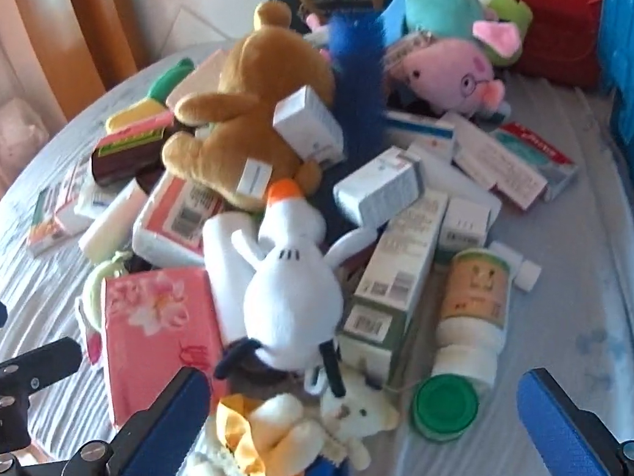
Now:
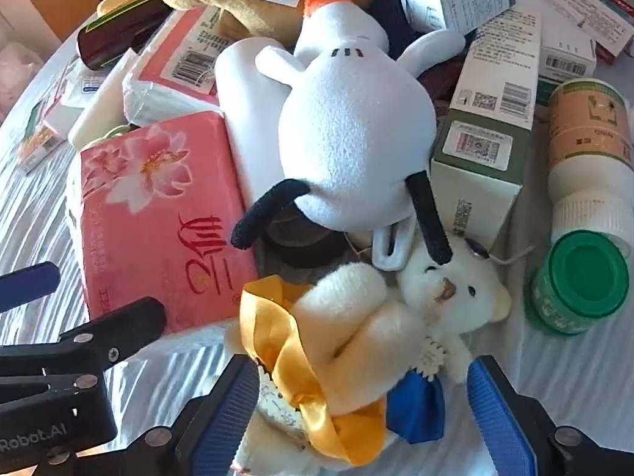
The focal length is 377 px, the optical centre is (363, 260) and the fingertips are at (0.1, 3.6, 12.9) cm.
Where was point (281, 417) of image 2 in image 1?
out of view
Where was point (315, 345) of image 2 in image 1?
[260, 439]
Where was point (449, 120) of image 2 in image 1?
[352, 304]
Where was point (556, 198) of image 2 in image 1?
[438, 347]
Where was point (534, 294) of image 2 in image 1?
[414, 414]
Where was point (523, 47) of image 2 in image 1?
[420, 236]
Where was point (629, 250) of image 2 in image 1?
[486, 386]
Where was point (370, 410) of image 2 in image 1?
out of view
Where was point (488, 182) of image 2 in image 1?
[371, 348]
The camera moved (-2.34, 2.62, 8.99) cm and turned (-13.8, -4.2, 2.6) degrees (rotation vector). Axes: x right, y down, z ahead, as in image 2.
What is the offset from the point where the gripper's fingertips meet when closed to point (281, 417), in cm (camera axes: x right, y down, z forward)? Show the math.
Same point in image 1: out of view, so can't triangulate
Depth ≈ 13.0 cm
Right of the camera ≈ -3.1 cm
Down from the camera ≈ 5.9 cm
From the fingertips = (right, down, depth) − fingertips = (-3.1, 5.9, 13.0) − (0.1, 3.6, 12.9) = (-3.2, 2.3, 0.1) cm
Between the fingers? no
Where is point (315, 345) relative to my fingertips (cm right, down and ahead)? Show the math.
Same point in image 1: (260, 439)
Lens distortion: too large to triangulate
Depth ≈ 11.8 cm
Right of the camera = (x − centre x) × depth ÷ focal length = (315 − 363) × 11.8 ÷ 377 = -1.5 cm
Down from the camera = (y − centre y) × depth ÷ focal length = (345 − 260) × 11.8 ÷ 377 = 2.7 cm
From the fingertips = (right, down, depth) − fingertips = (-1.5, 2.7, 11.8) − (0.1, 3.6, 12.9) = (-1.6, -0.9, -1.1) cm
Between the fingers? maybe
